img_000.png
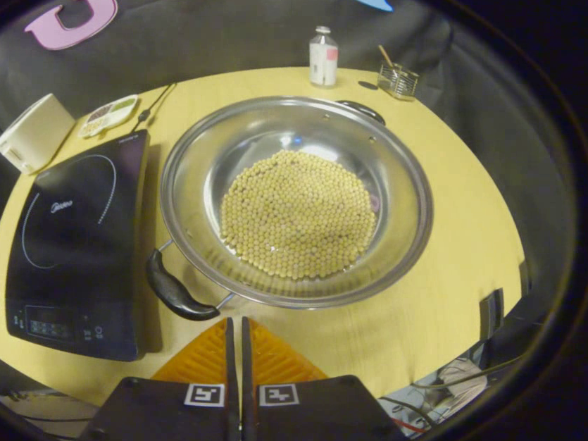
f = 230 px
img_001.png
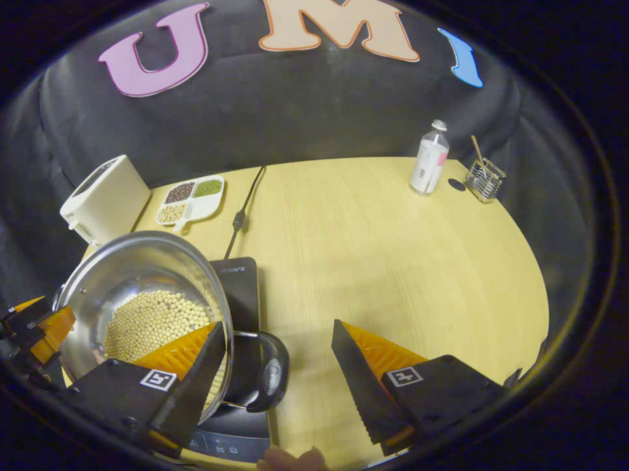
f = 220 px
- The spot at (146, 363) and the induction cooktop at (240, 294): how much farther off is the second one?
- 15.6 centimeters
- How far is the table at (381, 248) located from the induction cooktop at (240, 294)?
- 23.2 centimeters
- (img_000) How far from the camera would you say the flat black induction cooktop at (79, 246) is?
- 16.1 centimeters
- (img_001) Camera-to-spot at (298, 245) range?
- 34.0 centimeters
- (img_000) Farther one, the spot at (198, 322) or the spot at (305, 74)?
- the spot at (305, 74)
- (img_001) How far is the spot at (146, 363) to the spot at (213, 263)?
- 18.9 centimeters
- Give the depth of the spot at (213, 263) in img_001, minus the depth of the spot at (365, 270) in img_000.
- 3.4 centimeters
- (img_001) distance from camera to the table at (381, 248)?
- 33.6 centimeters
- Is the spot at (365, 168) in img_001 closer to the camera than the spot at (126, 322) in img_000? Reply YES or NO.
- NO
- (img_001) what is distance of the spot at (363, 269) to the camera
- 31.0 centimeters
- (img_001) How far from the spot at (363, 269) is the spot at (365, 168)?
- 31.8 centimeters
